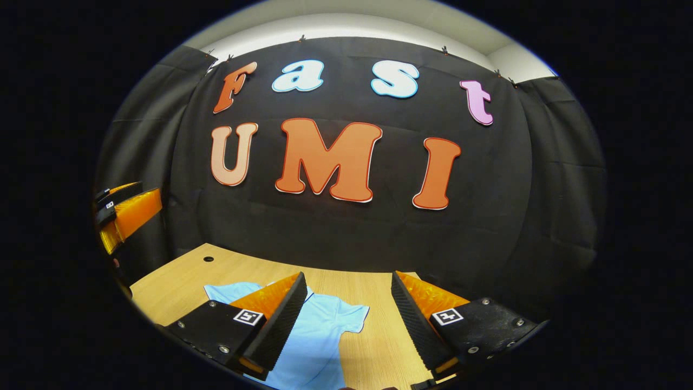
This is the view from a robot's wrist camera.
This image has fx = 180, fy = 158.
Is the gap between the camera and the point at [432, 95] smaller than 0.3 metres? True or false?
false
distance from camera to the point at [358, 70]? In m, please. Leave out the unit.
0.500
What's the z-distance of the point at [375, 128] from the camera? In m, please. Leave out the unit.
0.541
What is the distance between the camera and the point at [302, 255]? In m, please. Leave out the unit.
0.665
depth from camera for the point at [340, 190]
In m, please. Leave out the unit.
0.588
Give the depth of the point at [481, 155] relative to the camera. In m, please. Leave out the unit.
0.538
